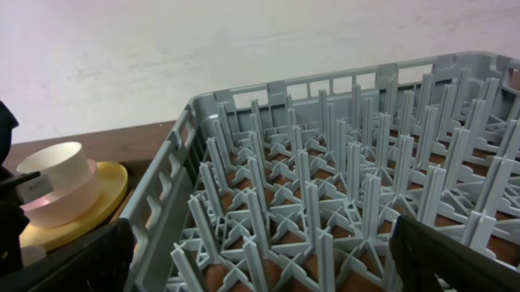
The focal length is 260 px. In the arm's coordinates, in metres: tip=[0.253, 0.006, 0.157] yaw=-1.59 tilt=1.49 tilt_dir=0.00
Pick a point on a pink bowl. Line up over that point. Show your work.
Pink bowl: at (51, 211)
Going straight down, the gripper lands: below the image
Offset right in the image ≈ -0.300 m
Offset up in the image ≈ 0.188 m
Image right, in the arm's axes = (cos(yaw), sin(yaw)) = (cos(-1.59), sin(-1.59)) = (-0.019, -1.000)
Image up, in the arm's axes = (-sin(yaw), cos(yaw)) = (1.000, -0.019)
Move = offset right × image right + offset up × image up = -0.300 × (-0.019, -1.000) + 0.188 × (1.000, -0.019) = (0.194, 0.296) m
Target = tip + move = (0.253, 0.006) + (0.194, 0.296) = (0.447, 0.302) m
Length of the move = √(0.194² + 0.296²) = 0.354 m
Lined up already (within 0.02 m)? 0.354 ≥ 0.02, so no
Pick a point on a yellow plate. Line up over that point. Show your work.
Yellow plate: at (54, 238)
Going straight down, the gripper lands: below the image
Offset right in the image ≈ -0.288 m
Offset up in the image ≈ 0.160 m
Image right, in the arm's axes = (cos(yaw), sin(yaw)) = (cos(-1.59), sin(-1.59)) = (-0.019, -1.000)
Image up, in the arm's axes = (-sin(yaw), cos(yaw)) = (1.000, -0.019)
Move = offset right × image right + offset up × image up = -0.288 × (-0.019, -1.000) + 0.160 × (1.000, -0.019) = (0.165, 0.285) m
Target = tip + move = (0.253, 0.006) + (0.165, 0.285) = (0.418, 0.291) m
Length of the move = √(0.165² + 0.285²) = 0.329 m
Lined up already (within 0.02 m)? 0.329 ≥ 0.02, so no
